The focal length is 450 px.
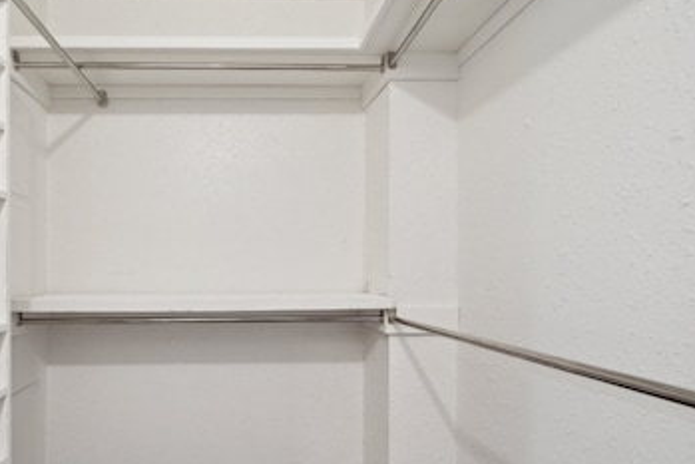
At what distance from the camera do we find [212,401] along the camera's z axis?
1.87 m

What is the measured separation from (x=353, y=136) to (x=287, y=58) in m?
0.52

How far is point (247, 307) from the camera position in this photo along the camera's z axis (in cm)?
163

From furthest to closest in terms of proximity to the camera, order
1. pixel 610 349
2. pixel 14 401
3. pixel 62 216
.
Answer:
pixel 62 216 > pixel 14 401 > pixel 610 349

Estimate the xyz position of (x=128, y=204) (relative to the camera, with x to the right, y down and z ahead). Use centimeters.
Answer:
(-99, -12, 188)

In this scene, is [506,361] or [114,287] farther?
[114,287]

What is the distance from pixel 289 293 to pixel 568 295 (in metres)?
1.07

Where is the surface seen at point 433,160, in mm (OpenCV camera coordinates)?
(285, -257, 1853)

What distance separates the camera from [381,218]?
190cm

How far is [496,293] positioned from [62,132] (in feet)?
6.05

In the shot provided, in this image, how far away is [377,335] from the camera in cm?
188

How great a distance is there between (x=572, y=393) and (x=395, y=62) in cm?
122

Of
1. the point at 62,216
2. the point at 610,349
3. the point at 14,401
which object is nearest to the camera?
the point at 610,349

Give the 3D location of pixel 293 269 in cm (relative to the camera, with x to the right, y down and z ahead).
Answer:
(-27, 18, 205)

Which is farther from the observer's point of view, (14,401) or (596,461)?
(14,401)

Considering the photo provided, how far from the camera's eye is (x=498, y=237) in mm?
1569

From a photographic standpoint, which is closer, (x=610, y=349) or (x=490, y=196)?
(x=610, y=349)

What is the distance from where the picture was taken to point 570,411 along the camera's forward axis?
1.23 metres

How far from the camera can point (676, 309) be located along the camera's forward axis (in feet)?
3.26

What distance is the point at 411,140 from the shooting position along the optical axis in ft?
6.02

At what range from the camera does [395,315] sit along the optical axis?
68.9 inches

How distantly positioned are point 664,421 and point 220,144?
1714 millimetres

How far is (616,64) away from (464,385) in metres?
1.08
